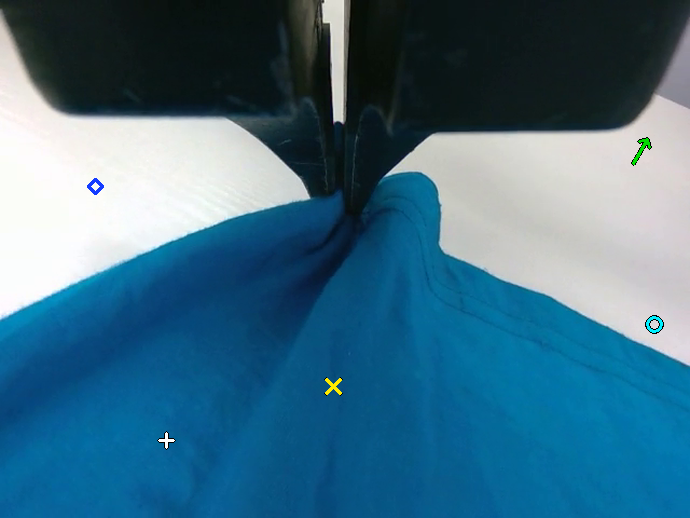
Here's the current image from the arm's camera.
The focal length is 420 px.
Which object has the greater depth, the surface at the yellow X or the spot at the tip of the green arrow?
The spot at the tip of the green arrow
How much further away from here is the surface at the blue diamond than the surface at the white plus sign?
About 4.1 cm
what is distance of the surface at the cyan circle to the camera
About 16.5 cm
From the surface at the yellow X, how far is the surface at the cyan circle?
About 13.5 cm
